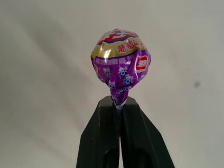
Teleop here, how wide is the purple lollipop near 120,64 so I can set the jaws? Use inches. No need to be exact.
It measures about 1 inch.
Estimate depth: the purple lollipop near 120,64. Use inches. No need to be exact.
It's about 3 inches away.
